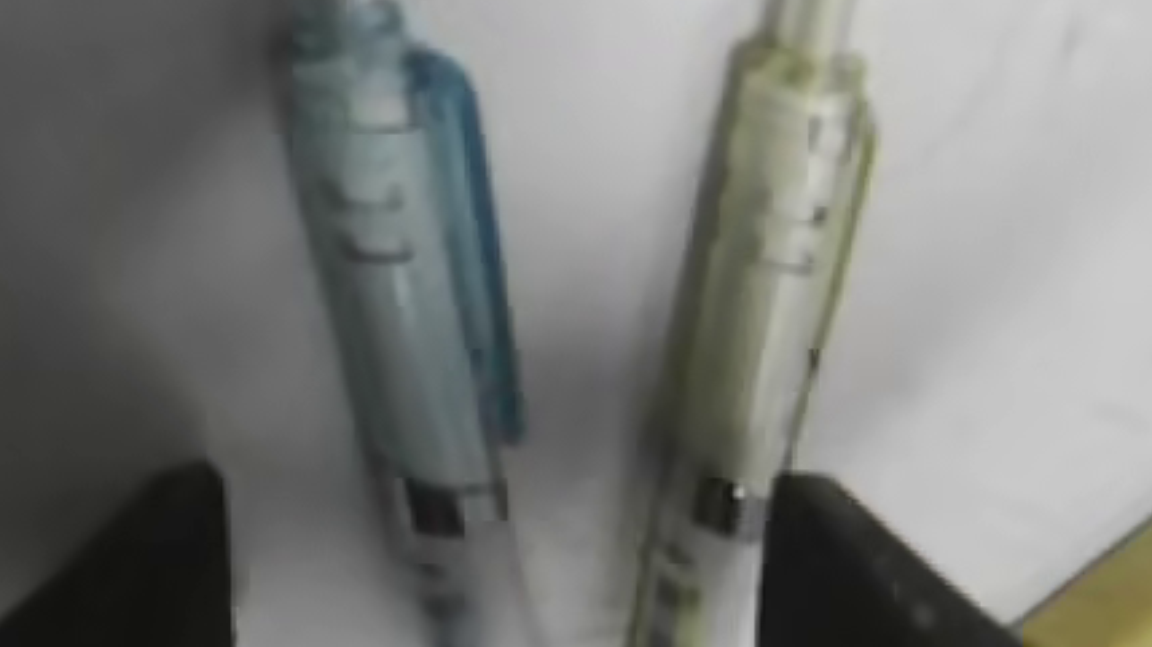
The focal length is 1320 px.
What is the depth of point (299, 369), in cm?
11.6
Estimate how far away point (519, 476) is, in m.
0.130
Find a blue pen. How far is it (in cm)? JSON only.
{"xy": [409, 428], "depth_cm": 11.4}
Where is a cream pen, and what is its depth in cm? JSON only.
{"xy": [750, 398], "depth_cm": 12.4}
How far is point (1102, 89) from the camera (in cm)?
13.1
